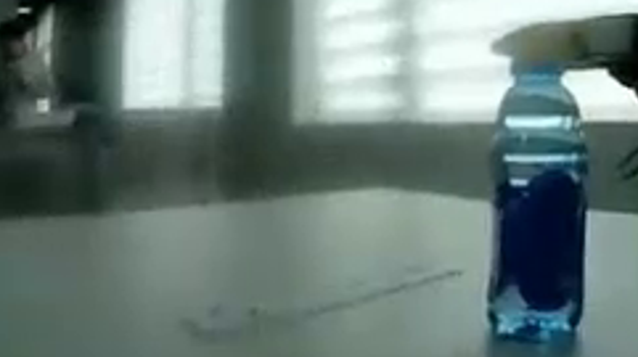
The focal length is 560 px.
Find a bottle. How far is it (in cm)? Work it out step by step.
Location: (536, 302)
Opposite edges: (494, 199), (584, 203)
Span in pixels = sqrt((584 - 494)^2 + (203 - 199)^2) = 90 px
Real span: about 6.3 cm
Distance = focal length * real span / span in pixels = 560 * 6.3 / 90 = 39.2 cm
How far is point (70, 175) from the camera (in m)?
0.91
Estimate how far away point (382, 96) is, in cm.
199.4
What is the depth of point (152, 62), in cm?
347.0
